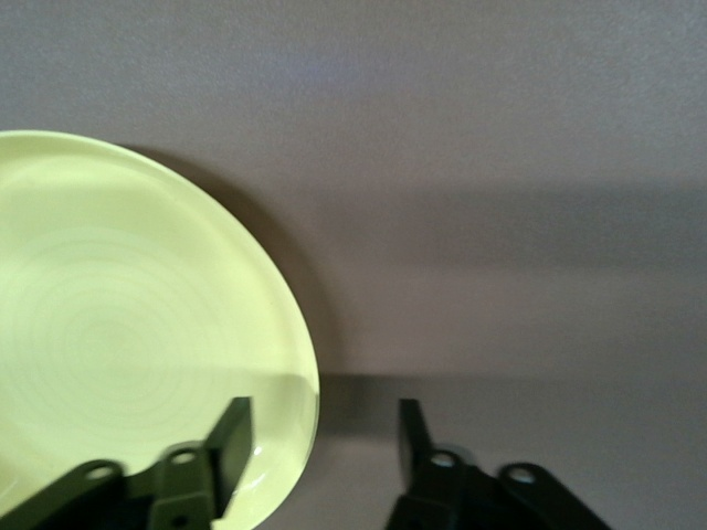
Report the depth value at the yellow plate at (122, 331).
About 17.3 cm
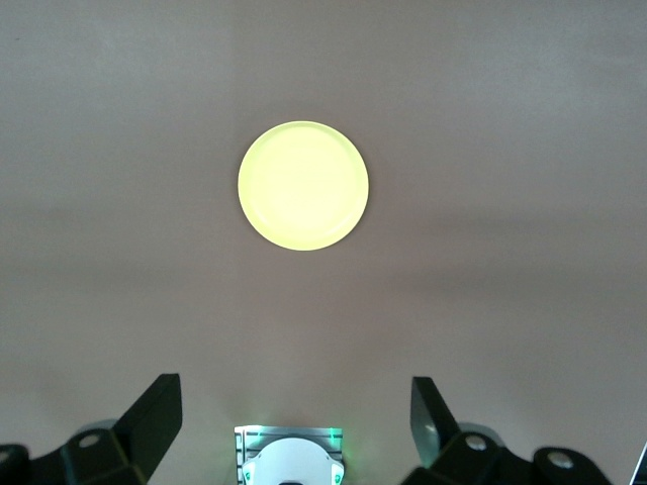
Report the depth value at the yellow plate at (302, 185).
About 56.6 cm
